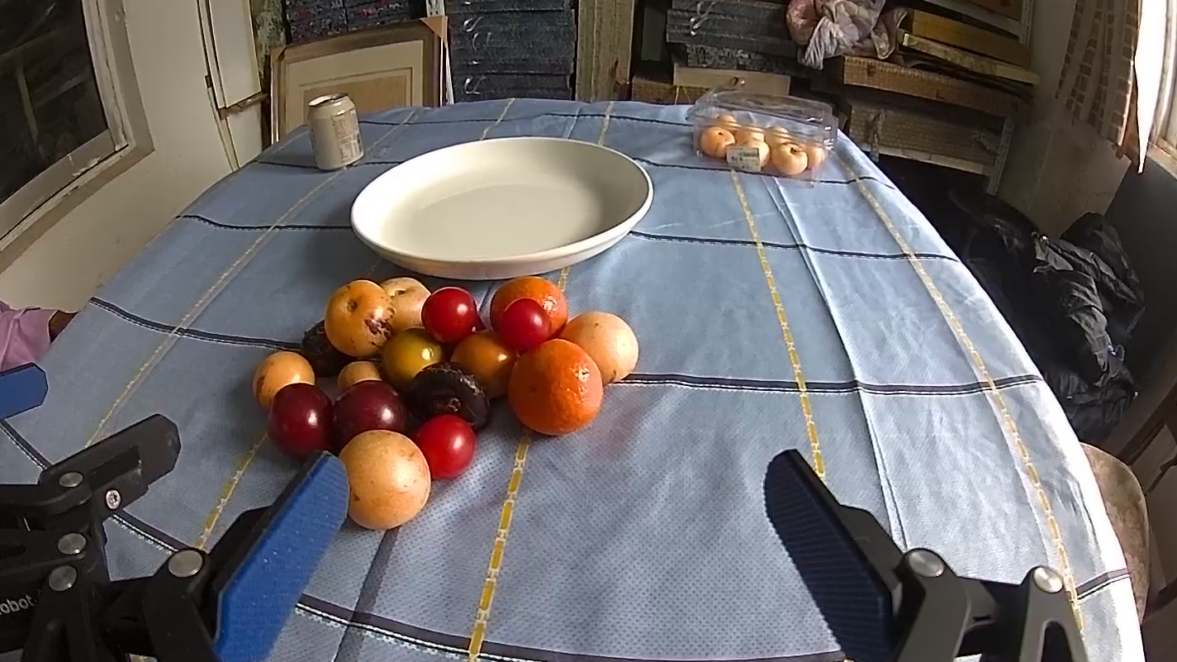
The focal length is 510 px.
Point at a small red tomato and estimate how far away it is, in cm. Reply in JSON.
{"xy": [445, 440], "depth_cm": 23.1}
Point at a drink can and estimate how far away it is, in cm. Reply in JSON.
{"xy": [335, 126], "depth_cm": 55.0}
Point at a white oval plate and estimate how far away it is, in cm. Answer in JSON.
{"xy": [523, 204], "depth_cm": 46.5}
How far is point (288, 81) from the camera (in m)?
1.405
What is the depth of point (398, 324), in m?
0.303
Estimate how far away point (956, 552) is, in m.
0.176
